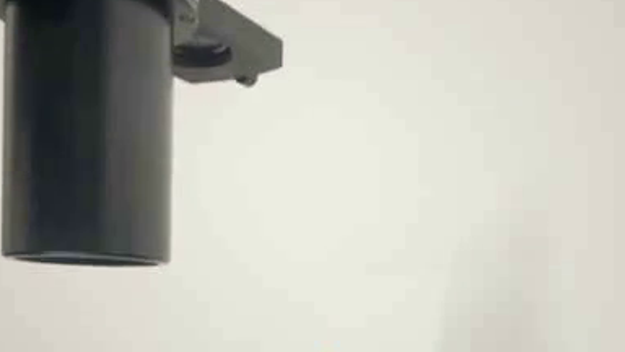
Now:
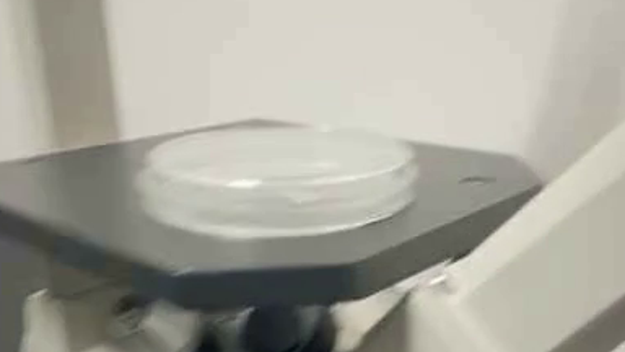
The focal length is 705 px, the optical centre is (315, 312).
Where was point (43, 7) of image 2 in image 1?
out of view
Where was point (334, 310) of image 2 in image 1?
out of view
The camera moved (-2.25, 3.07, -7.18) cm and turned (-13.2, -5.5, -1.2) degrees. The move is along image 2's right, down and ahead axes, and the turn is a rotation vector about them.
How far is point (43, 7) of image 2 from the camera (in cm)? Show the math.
Match in image 1: out of view, so can't triangulate
Depth: about 33.1 cm
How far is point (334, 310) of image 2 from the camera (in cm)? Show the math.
Match in image 1: out of view, so can't triangulate
Depth: about 30.7 cm
